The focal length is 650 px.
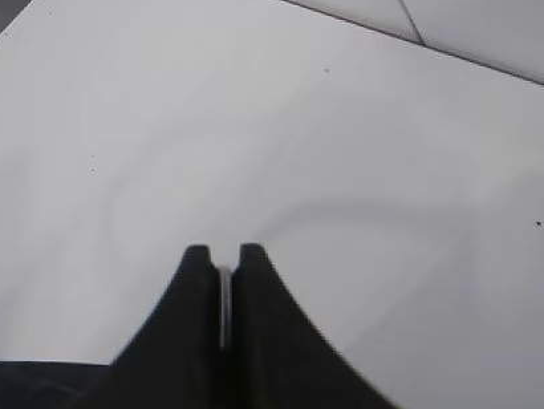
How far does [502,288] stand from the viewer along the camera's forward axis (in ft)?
1.00

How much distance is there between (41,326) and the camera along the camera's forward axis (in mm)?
455

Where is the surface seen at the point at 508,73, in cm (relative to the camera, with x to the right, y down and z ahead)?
(13.0, -7.2, 36.5)

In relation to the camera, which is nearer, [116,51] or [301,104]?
[301,104]

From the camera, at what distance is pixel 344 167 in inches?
15.21

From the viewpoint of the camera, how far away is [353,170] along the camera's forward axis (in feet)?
1.25

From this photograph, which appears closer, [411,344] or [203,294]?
[203,294]

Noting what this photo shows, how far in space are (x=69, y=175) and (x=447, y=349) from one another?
35.1 cm

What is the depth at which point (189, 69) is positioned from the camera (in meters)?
0.52

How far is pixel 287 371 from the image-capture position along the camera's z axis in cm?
8.0

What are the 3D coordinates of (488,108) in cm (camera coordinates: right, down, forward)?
(11.6, -5.2, 35.6)

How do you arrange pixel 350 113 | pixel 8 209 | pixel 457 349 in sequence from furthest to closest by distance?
1. pixel 8 209
2. pixel 350 113
3. pixel 457 349

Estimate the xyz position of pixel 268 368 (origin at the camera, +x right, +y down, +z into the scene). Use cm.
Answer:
(0.0, 2.0, 8.0)

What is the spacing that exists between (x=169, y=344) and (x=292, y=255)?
28.9 centimetres

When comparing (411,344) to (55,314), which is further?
(55,314)

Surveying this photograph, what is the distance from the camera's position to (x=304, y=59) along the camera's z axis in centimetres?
45.3

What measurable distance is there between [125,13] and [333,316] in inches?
16.51

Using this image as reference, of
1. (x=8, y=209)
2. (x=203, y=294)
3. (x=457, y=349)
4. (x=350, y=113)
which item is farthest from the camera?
(x=8, y=209)

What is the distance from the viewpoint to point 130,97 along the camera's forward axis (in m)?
0.55

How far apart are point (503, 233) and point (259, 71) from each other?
22.5cm

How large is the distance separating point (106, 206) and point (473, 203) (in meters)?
0.27

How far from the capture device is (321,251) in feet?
1.19
